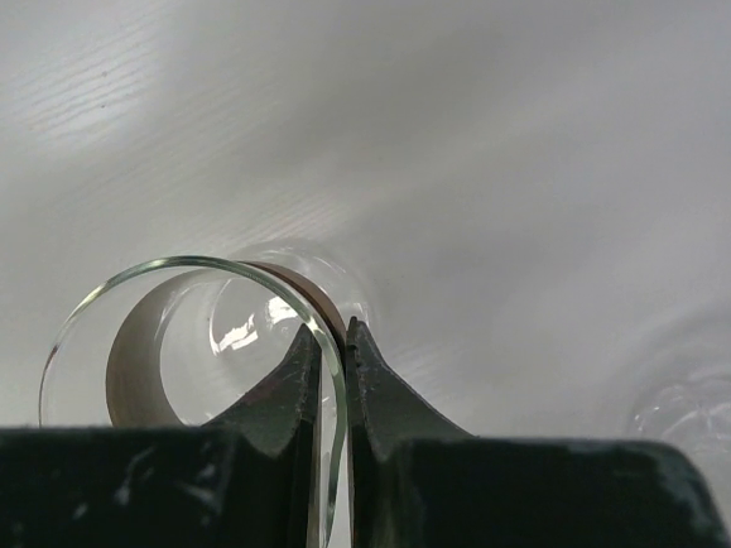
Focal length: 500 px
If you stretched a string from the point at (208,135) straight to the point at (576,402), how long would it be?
23 centimetres
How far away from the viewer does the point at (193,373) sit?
25 centimetres
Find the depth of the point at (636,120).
24 centimetres
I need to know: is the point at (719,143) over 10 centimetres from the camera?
yes
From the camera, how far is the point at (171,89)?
24 centimetres
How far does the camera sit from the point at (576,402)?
26 centimetres
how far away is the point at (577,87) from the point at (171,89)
20 centimetres
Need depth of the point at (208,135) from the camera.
24 centimetres
